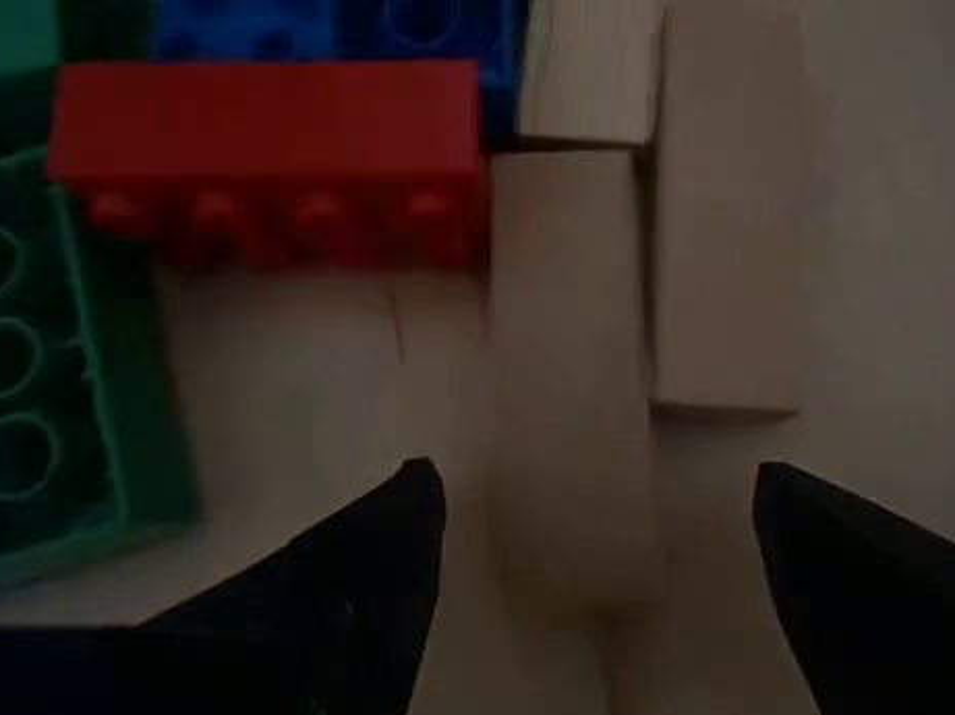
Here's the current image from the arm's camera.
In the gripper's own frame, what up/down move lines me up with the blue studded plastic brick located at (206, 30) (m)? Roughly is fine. 0.07 up
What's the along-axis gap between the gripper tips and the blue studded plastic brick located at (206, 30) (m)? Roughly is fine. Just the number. 0.03
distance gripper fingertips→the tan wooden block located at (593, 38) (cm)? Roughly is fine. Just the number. 8
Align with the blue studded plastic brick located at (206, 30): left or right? left
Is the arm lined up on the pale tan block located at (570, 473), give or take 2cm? Yes
